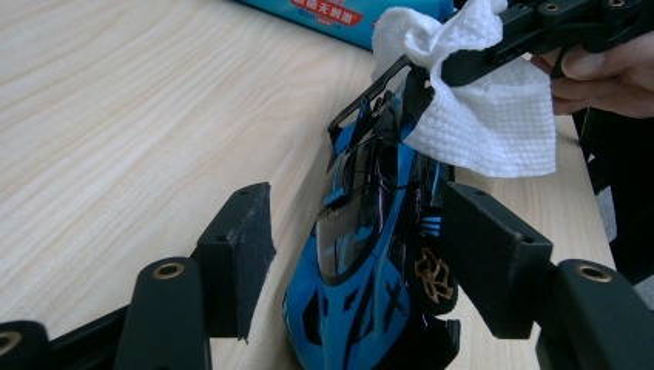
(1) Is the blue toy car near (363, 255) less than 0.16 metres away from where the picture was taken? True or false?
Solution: True
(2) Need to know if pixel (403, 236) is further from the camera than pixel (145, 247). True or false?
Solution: False
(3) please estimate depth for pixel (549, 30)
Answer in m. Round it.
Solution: About 0.14 metres
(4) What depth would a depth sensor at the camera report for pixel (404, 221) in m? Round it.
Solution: About 0.10 metres
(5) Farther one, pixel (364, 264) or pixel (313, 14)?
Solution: Pixel (313, 14)
